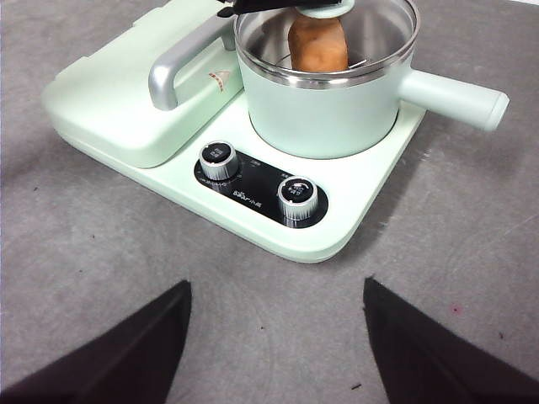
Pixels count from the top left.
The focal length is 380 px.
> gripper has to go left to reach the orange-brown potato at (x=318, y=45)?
No
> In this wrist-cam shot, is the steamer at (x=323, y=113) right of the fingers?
Yes
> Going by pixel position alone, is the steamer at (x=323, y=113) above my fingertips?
Yes
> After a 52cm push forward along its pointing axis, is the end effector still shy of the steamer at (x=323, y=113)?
No
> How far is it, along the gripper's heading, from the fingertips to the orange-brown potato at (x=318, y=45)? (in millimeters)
248mm
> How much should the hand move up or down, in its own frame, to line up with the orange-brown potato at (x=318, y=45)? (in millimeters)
79mm up
